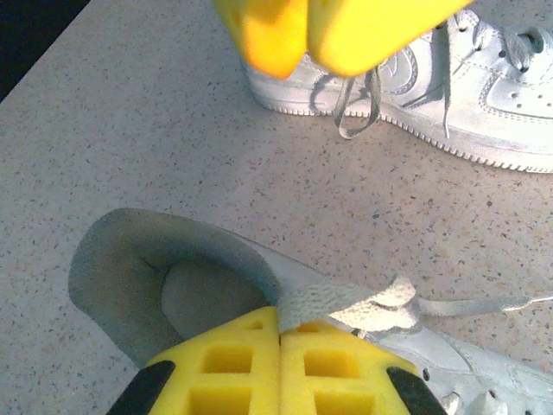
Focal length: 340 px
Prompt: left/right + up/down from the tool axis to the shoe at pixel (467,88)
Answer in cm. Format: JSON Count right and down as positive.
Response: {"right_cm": 10.9, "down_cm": -4.6}

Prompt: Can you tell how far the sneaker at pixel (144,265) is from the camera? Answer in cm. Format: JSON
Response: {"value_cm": 15.9}

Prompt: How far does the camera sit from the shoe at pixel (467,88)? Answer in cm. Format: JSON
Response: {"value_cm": 19.6}

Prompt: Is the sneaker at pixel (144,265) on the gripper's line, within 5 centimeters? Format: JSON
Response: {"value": false}

